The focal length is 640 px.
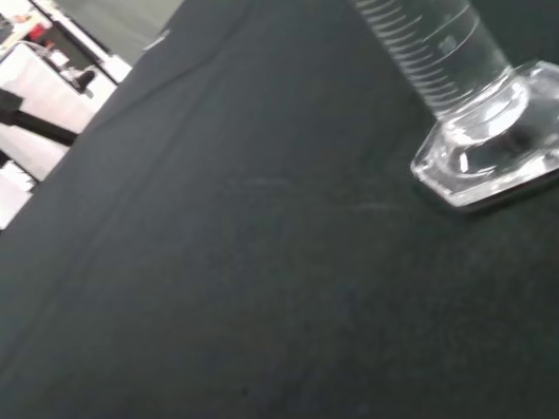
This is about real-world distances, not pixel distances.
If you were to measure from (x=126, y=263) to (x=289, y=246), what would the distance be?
0.14 m

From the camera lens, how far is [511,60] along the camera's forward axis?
24.2cm

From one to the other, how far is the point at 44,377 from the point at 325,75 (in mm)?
214

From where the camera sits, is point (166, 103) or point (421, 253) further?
point (166, 103)

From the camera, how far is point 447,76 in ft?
0.62

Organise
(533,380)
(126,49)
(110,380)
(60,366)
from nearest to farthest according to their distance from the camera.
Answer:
1. (533,380)
2. (110,380)
3. (60,366)
4. (126,49)

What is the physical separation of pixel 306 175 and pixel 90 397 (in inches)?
5.27

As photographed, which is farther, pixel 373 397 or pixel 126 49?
pixel 126 49

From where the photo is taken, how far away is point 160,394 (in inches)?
9.63

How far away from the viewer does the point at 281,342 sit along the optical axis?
21.7cm

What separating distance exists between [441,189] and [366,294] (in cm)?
4.2

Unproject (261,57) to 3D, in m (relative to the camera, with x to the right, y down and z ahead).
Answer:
(-0.013, -0.108, 0.454)

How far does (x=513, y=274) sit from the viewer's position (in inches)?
6.78

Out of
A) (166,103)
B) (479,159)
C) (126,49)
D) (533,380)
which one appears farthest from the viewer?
(126,49)

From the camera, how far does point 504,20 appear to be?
266mm

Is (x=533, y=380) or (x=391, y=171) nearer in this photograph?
(x=533, y=380)

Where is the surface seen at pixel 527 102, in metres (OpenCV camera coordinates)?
(0.076, -0.033, 0.198)

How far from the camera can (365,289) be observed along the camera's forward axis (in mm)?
207

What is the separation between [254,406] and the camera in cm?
20.4

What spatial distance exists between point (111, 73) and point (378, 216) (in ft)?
13.68

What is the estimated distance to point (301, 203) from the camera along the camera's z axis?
273mm

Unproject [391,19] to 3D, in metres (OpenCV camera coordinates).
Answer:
(0.031, -0.053, 0.181)

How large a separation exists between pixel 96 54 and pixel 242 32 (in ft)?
13.47
